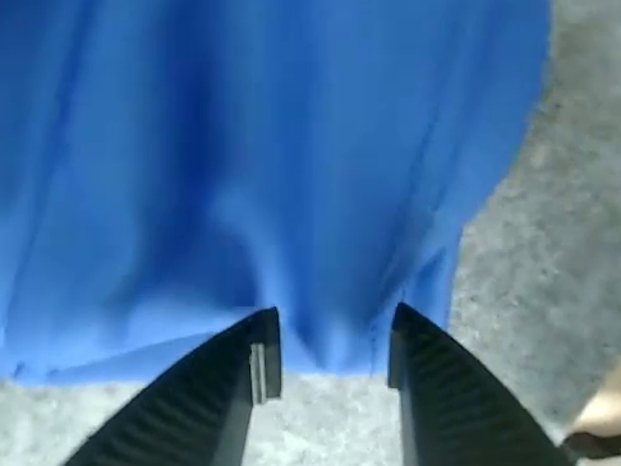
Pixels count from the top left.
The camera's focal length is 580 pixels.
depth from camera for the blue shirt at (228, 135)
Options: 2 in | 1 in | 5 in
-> 5 in
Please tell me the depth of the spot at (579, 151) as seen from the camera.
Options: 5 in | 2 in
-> 5 in
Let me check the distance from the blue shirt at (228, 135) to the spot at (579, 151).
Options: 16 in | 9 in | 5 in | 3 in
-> 3 in
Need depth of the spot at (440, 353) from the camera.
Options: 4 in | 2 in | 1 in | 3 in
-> 4 in
